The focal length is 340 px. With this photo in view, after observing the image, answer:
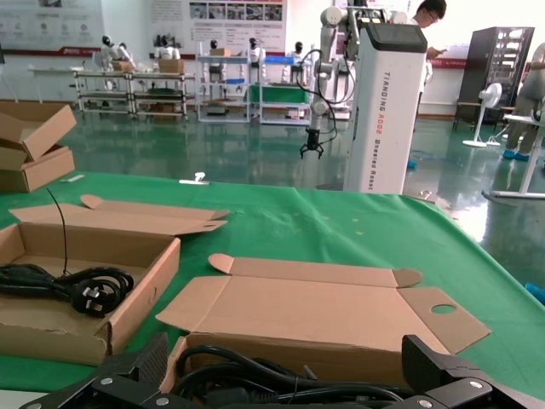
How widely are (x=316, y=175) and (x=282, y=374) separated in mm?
2877

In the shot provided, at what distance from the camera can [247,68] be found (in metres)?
5.00

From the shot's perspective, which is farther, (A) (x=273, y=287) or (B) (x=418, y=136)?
(B) (x=418, y=136)

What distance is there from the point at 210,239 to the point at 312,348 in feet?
1.04

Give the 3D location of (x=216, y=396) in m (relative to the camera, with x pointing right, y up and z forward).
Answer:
(-0.044, -0.147, 0.254)

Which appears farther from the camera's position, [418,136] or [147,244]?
[418,136]

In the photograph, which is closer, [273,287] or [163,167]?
[273,287]

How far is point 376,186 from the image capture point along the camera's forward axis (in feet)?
4.97

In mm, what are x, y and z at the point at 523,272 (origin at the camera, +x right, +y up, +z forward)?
(1327, -353, 1756)

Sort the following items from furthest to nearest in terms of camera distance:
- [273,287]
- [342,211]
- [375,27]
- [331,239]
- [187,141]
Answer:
[187,141]
[375,27]
[342,211]
[331,239]
[273,287]

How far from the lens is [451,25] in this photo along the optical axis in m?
4.94

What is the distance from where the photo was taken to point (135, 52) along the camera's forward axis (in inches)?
219.50

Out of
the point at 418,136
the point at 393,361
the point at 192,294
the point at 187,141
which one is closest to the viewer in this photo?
the point at 393,361

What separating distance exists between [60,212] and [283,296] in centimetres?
40.9

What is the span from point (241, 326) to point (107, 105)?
6.18 m

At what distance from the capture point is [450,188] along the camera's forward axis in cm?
291.6

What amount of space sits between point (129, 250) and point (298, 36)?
562.2 cm

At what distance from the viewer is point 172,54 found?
5054mm

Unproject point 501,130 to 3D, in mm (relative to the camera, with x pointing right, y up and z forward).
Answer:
(3235, 1066, 4685)

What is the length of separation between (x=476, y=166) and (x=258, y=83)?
2.93m

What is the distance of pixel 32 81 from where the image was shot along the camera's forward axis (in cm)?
570.3

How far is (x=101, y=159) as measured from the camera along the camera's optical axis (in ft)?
10.86

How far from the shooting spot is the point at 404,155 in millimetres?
1462
